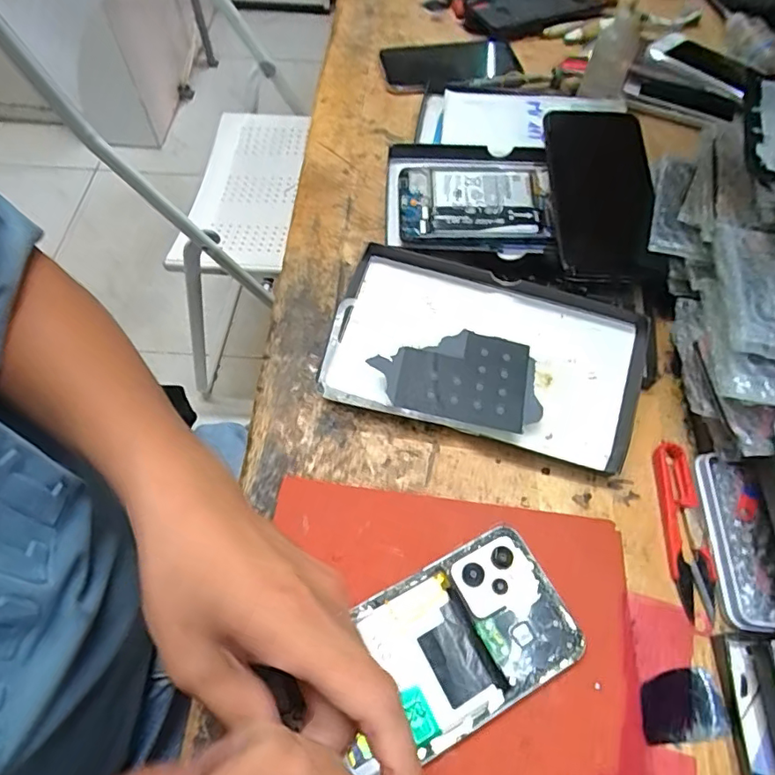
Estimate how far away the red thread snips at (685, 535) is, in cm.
31.3
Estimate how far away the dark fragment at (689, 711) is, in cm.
27.1
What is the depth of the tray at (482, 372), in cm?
35.0
